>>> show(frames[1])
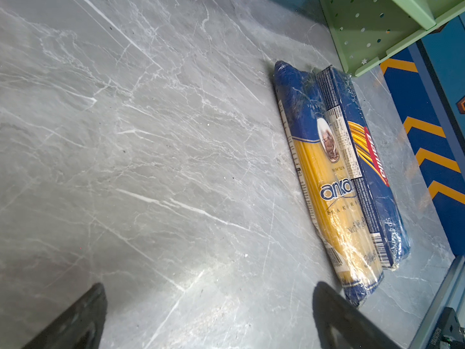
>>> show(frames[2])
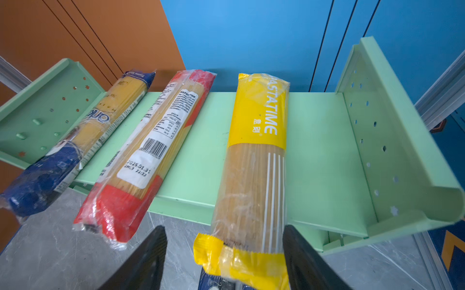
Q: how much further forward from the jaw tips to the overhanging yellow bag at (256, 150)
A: 99 mm
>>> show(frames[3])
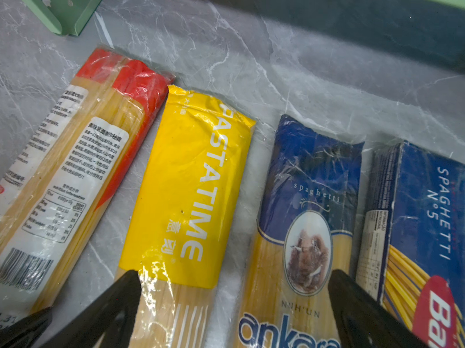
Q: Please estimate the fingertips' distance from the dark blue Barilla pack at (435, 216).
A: 159 mm
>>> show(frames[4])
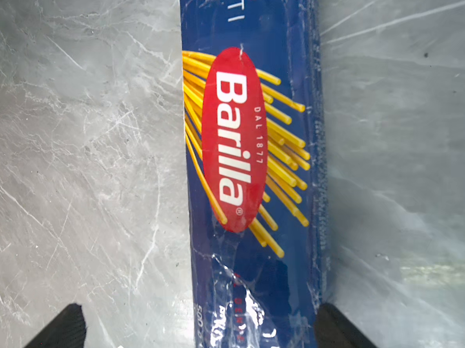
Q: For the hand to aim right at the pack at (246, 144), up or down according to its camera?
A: up
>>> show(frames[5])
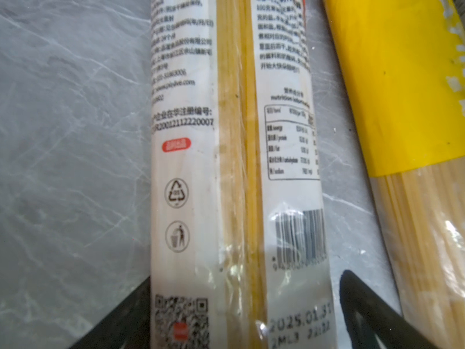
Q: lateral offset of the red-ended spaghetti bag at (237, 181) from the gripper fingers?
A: left by 5 mm
